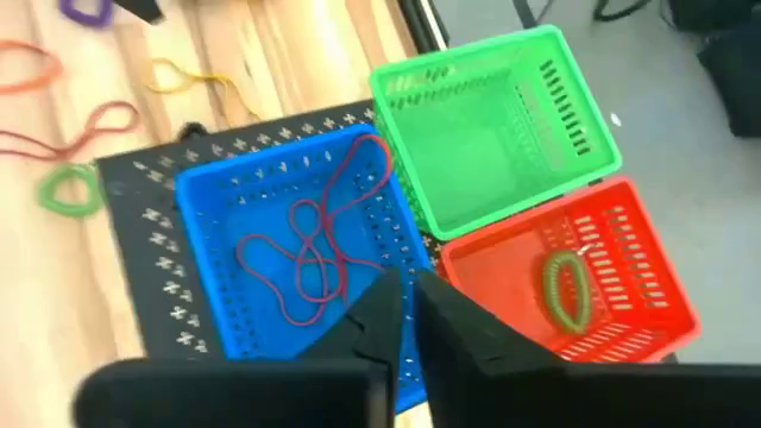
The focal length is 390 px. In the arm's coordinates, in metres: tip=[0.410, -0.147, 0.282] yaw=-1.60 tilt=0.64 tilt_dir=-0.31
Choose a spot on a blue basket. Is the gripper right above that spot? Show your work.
Blue basket: at (287, 239)
Where the gripper would land: (327, 306)
Offset right in the image ≈ -0.040 m
Offset up in the image ≈ 0.040 m
Image right, in the arm's axes = (cos(yaw), sin(yaw)) = (cos(-1.60), sin(-1.60)) = (-0.029, -1.000)
Image up, in the arm's axes = (-sin(yaw), cos(yaw)) = (1.000, -0.029)
Move = offset right × image right + offset up × image up = -0.040 × (-0.029, -1.000) + 0.040 × (1.000, -0.029) = (0.041, 0.039) m
Target = tip + move = (0.410, -0.147) + (0.041, 0.039) = (0.451, -0.108) m
Length of the move = √(0.041² + 0.039²) = 0.057 m
Lined up (within 0.02 m)? 0.057 ≥ 0.02, so no
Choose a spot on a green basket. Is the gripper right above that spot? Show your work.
Green basket: at (494, 124)
Where the gripper would land: (327, 306)
Offset right in the image ≈ 0.117 m
Offset up in the image ≈ 0.142 m
Image right, in the arm's axes = (cos(yaw), sin(yaw)) = (cos(-1.60), sin(-1.60)) = (-0.029, -1.000)
Image up, in the arm's axes = (-sin(yaw), cos(yaw)) = (1.000, -0.029)
Move = offset right × image right + offset up × image up = 0.117 × (-0.029, -1.000) + 0.142 × (1.000, -0.029) = (0.139, -0.121) m
Target = tip + move = (0.410, -0.147) + (0.139, -0.121) = (0.549, -0.268) m
Length of the move = √(0.139² + (-0.121)²) = 0.184 m
Lined up (within 0.02 m)? 0.184 ≥ 0.02, so no
